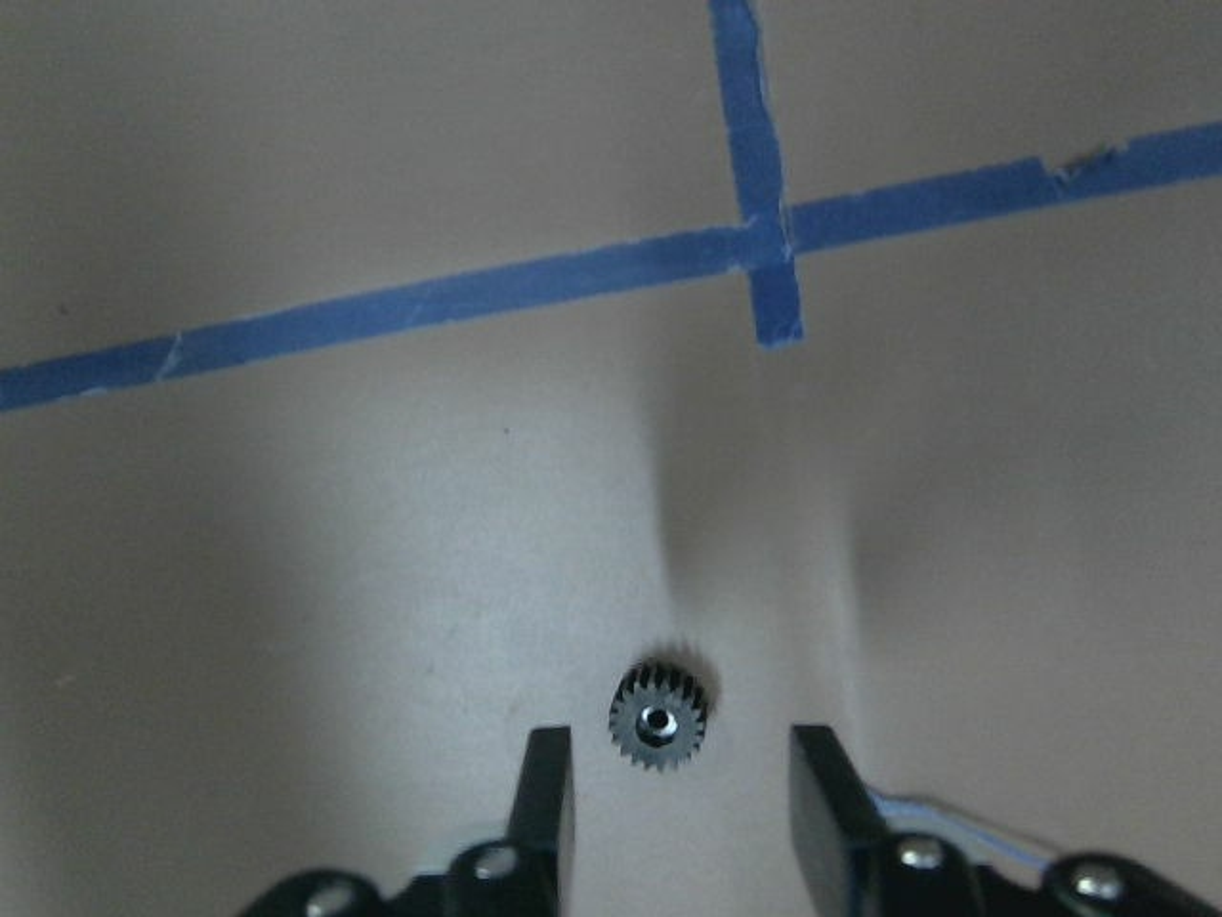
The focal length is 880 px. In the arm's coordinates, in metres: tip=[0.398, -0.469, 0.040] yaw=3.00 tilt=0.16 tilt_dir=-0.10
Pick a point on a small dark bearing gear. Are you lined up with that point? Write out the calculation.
Small dark bearing gear: pixel (659, 707)
Going straight down, the gripper lands at: (695, 707)
Gap right in the picture: about -0.008 m
Gap up in the picture: about 0.000 m
Picture right, in the arm's axes = (cos(yaw), sin(yaw)) = (cos(3.00), sin(3.00)) = (-0.990, 0.141)
Picture up, in the arm's axes = (-sin(yaw), cos(yaw)) = (-0.141, -0.990)
Move = gap right * picture right + gap up * picture up = -0.008 * (-0.990, 0.141) + 0.000 * (-0.141, -0.990) = (0.008, -0.001) m
New position = tip + move = (0.398, -0.469) + (0.008, -0.001) = (0.406, -0.470) m
Distance to move = sqrt(0.008^2 + (-0.001)^2) = 0.008 m
Lined up (within 0.02 m)? 0.008 < 0.02, so yes
